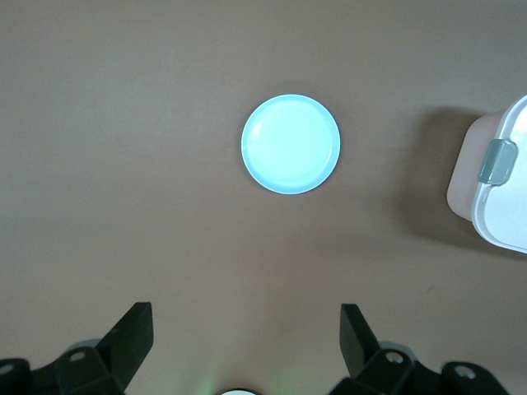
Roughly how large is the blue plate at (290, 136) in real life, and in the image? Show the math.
Real size ≈ 18.5 cm
Opposite edges: (290, 95), (290, 193)
Size in pixels = 193 - 95 = 98 px
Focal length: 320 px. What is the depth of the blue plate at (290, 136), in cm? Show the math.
Depth = focal length × real size / size in pixels = 320 × 18.5 / 98 = 60.4 cm
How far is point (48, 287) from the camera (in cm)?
69.4
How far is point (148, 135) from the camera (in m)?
0.630
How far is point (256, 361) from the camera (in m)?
0.699
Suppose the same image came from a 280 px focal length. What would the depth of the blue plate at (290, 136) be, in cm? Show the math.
Depth = focal length × real size / size in pixels = 280 × 18.5 / 98 = 52.9 cm
